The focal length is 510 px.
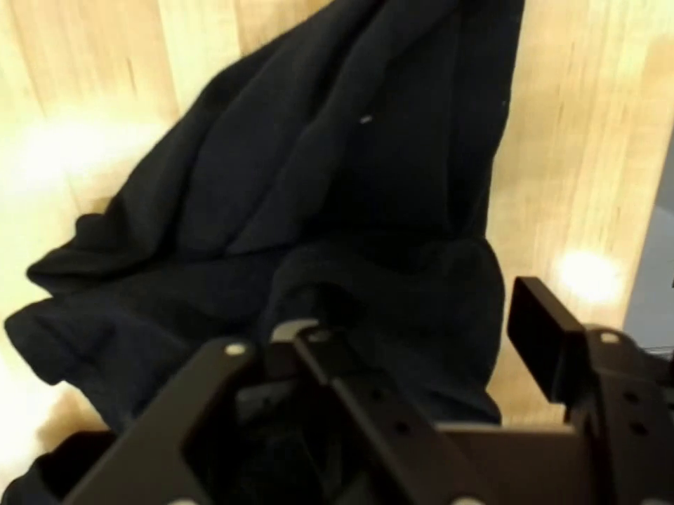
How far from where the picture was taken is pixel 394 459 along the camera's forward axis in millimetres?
76

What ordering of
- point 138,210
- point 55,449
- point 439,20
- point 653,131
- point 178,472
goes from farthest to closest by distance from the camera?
point 55,449, point 653,131, point 138,210, point 439,20, point 178,472

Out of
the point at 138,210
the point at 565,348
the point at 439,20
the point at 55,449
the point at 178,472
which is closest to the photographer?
the point at 178,472

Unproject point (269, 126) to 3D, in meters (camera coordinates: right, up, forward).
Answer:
(-0.022, 0.042, 0.170)

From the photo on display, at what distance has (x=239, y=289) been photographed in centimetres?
18.8

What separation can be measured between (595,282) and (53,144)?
257 millimetres

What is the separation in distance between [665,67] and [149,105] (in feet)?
0.690

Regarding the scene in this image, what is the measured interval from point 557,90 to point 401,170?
0.283 feet

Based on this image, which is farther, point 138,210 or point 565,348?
point 138,210

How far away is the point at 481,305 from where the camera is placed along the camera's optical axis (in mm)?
181

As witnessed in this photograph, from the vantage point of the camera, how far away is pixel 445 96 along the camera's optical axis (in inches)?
6.74

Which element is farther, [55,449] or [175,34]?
[55,449]

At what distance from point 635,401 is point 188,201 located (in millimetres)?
150

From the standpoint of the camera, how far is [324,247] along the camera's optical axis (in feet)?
0.583

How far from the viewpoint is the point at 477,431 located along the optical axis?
9.4cm

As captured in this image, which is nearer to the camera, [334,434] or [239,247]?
[334,434]

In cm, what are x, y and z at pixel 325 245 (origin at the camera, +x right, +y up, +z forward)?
(-0.4, 0.2, 17.9)

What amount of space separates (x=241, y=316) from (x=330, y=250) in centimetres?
4.3

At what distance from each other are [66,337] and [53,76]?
100 mm

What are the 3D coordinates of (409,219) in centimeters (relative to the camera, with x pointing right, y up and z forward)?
(2.6, 1.2, 18.4)

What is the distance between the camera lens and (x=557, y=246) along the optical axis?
247 mm

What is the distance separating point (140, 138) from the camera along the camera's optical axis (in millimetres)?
210

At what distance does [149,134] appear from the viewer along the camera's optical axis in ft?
0.686
